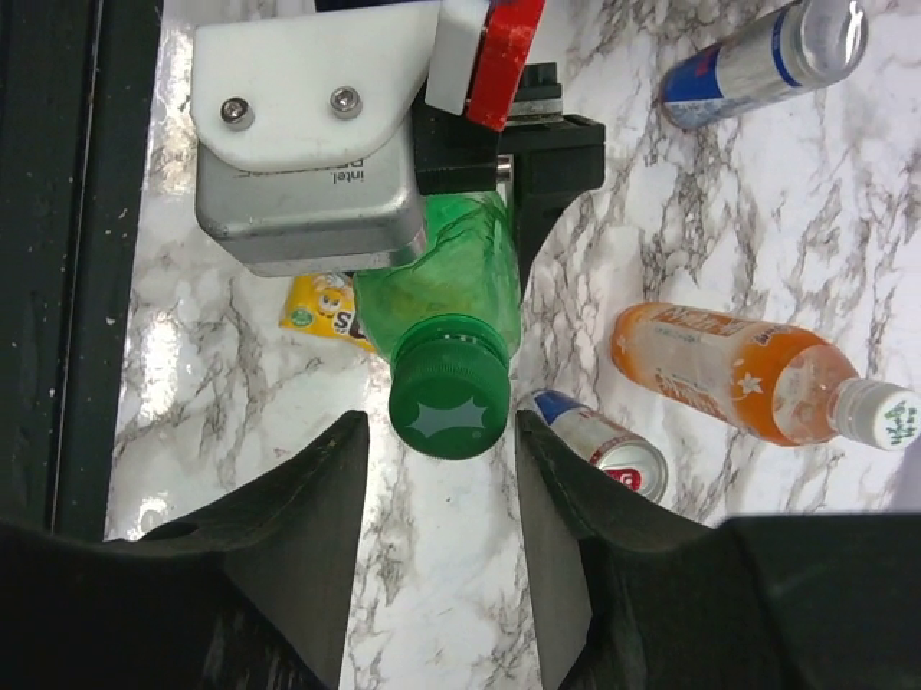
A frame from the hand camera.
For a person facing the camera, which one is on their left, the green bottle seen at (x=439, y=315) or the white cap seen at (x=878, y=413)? the white cap
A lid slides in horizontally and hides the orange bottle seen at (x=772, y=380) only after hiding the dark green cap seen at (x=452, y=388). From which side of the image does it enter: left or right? left
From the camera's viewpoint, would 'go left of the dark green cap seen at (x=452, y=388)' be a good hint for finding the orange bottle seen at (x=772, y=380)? no
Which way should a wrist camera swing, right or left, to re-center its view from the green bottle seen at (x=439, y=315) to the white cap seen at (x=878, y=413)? right
